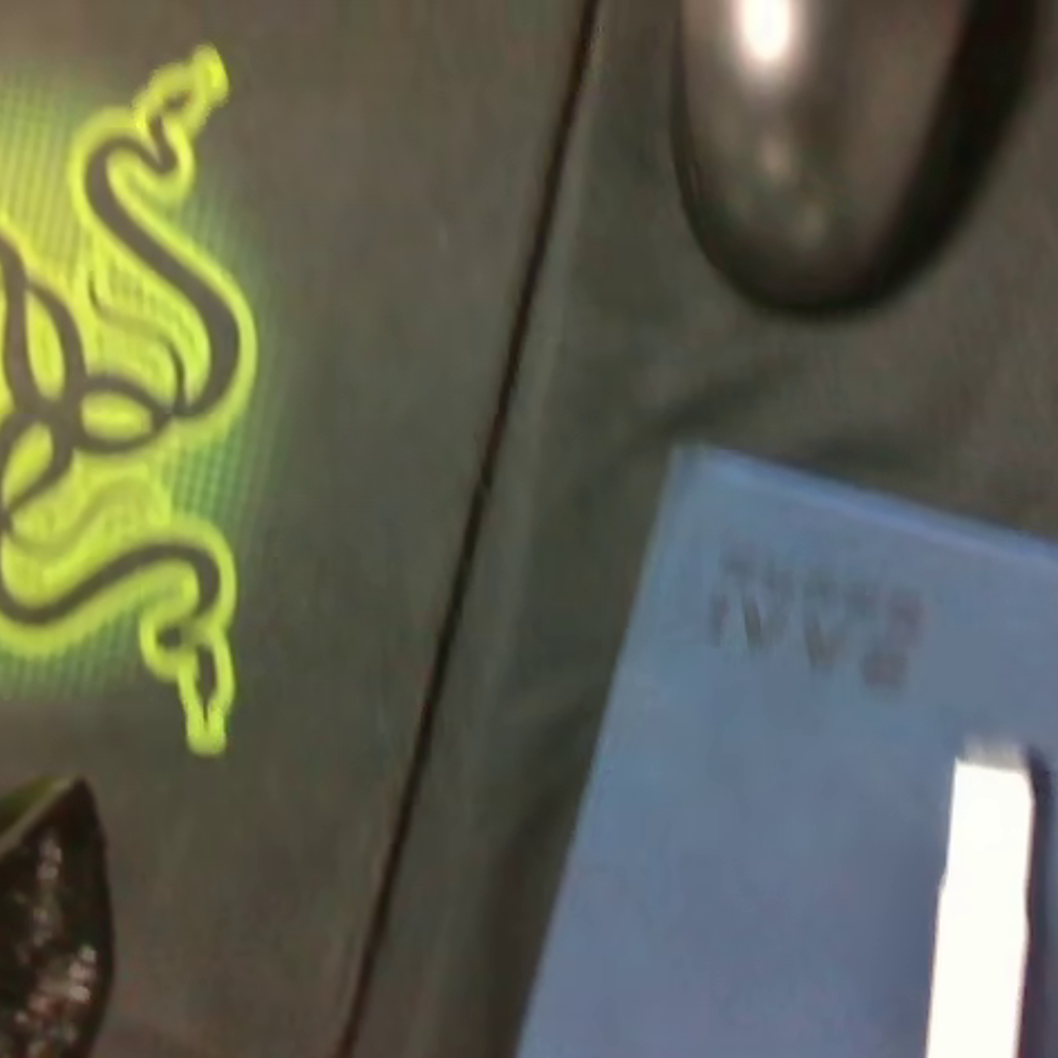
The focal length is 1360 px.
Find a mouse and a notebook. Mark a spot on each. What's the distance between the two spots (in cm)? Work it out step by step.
Mouse: pixel (828, 130), depth: about 25.7 cm
Notebook: pixel (795, 880), depth: about 27.9 cm
Gap in the image plane: about 14.6 cm
Depth gap = 27.9 - 25.7 = 2.2 cm
Total distance = sqrt(gap in the image plane^2 + depth gap^2) = sqrt(14.6^2 + 2.2^2) = 14.8 cm
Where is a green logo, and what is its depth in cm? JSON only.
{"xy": [79, 385], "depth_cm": 31.9}
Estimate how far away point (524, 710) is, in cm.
30.4
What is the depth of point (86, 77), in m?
0.31
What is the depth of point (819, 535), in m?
0.28
